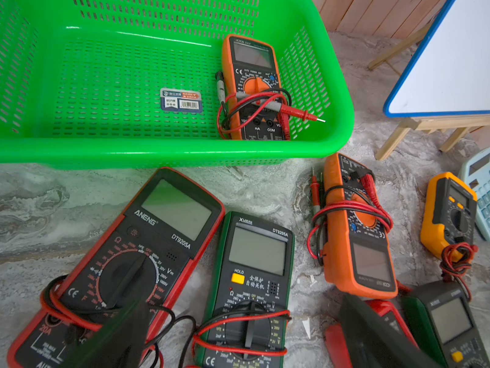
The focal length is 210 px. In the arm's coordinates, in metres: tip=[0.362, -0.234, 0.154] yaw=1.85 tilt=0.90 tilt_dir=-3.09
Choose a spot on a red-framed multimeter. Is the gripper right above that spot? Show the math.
Red-framed multimeter: at (142, 261)
Going straight down, the gripper lands at: (213, 293)
Error right in the image ≈ -0.064 m
Error up in the image ≈ 0.025 m
Image right, in the arm's axes = (cos(yaw), sin(yaw)) = (cos(1.85), sin(1.85)) = (-0.276, 0.961)
Image up, in the arm's axes = (-sin(yaw), cos(yaw)) = (-0.961, -0.276)
Move = error right × image right + error up × image up = -0.064 × (-0.276, 0.961) + 0.025 × (-0.961, -0.276) = (-0.006, -0.068) m
New position = tip + move = (0.362, -0.234) + (-0.006, -0.068) = (0.356, -0.302) m
Length of the move = √((-0.006)² + (-0.068)²) = 0.068 m
Lined up (within 0.02 m)? 0.068 ≥ 0.02, so no
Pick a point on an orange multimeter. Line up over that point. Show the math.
Orange multimeter: at (250, 65)
Going straight down, the gripper lands at: (213, 293)
Error right in the image ≈ 0.034 m
Error up in the image ≈ 0.266 m
Image right, in the arm's axes = (cos(yaw), sin(yaw)) = (cos(1.85), sin(1.85)) = (-0.276, 0.961)
Image up, in the arm's axes = (-sin(yaw), cos(yaw)) = (-0.961, -0.276)
Move = error right × image right + error up × image up = 0.034 × (-0.276, 0.961) + 0.266 × (-0.961, -0.276) = (-0.265, -0.041) m
New position = tip + move = (0.362, -0.234) + (-0.265, -0.041) = (0.097, -0.275) m
Length of the move = √((-0.265)² + (-0.041)²) = 0.268 m
Lined up before moving (within 0.02 m)? 0.268 ≥ 0.02, so no
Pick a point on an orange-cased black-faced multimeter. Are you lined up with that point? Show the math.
Orange-cased black-faced multimeter: at (450, 205)
Going straight down, the gripper lands at: (213, 293)
Error right in the image ≈ 0.369 m
Error up in the image ≈ 0.113 m
Image right, in the arm's axes = (cos(yaw), sin(yaw)) = (cos(1.85), sin(1.85)) = (-0.276, 0.961)
Image up, in the arm's axes = (-sin(yaw), cos(yaw)) = (-0.961, -0.276)
Move = error right × image right + error up × image up = 0.369 × (-0.276, 0.961) + 0.113 × (-0.961, -0.276) = (-0.210, 0.323) m
New position = tip + move = (0.362, -0.234) + (-0.210, 0.323) = (0.152, 0.089) m
Length of the move = √((-0.210)² + 0.323²) = 0.385 m
Lined up (within 0.02 m)? 0.385 ≥ 0.02, so no
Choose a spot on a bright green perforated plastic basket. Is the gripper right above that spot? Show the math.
Bright green perforated plastic basket: at (64, 68)
Going straight down, the gripper lands at: (213, 293)
Error right in the image ≈ -0.193 m
Error up in the image ≈ 0.236 m
Image right, in the arm's axes = (cos(yaw), sin(yaw)) = (cos(1.85), sin(1.85)) = (-0.276, 0.961)
Image up, in the arm's axes = (-sin(yaw), cos(yaw)) = (-0.961, -0.276)
Move = error right × image right + error up × image up = -0.193 × (-0.276, 0.961) + 0.236 × (-0.961, -0.276) = (-0.174, -0.251) m
New position = tip + move = (0.362, -0.234) + (-0.174, -0.251) = (0.188, -0.485) m
Length of the move = √((-0.174)² + (-0.251)²) = 0.305 m
Lined up (within 0.02 m)? 0.305 ≥ 0.02, so no
